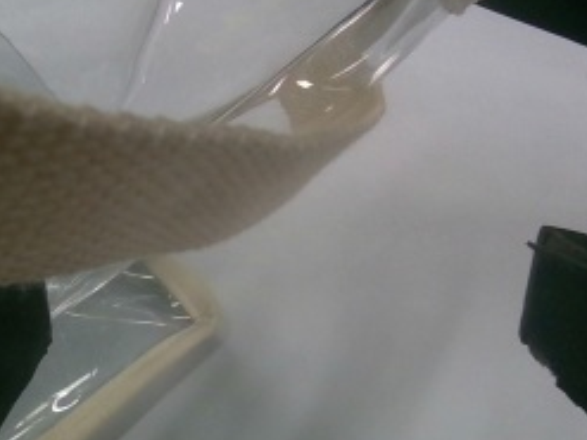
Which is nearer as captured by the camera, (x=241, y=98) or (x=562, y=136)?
(x=241, y=98)

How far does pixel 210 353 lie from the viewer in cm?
17.6

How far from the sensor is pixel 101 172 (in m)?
0.044

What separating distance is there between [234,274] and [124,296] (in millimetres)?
45

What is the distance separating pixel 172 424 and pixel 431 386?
0.308 feet

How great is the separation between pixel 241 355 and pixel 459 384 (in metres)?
0.082

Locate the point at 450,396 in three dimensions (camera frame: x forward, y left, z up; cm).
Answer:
(19.2, -5.5, -6.3)

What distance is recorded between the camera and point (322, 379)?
0.181m

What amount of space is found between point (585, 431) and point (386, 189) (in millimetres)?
134

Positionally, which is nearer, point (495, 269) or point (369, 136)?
point (495, 269)

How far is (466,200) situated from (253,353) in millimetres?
160

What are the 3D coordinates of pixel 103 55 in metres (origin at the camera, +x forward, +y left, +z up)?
(0.312, 0.120, 0.103)

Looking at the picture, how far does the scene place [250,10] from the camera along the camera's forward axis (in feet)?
1.383

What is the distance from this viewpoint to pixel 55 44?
12.11 inches

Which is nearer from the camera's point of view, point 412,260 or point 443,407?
point 443,407

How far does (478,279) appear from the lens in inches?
9.58

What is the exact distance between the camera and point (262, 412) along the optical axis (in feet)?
0.543

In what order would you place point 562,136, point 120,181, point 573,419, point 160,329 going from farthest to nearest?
point 562,136 → point 573,419 → point 160,329 → point 120,181

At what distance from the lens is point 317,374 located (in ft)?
0.597

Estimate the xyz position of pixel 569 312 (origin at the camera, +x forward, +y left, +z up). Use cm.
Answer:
(8.3, -4.1, -1.4)

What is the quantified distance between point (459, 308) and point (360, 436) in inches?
3.19

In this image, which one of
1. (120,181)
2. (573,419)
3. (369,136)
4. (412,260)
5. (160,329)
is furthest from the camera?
(369,136)

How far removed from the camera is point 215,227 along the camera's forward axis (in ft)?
0.237
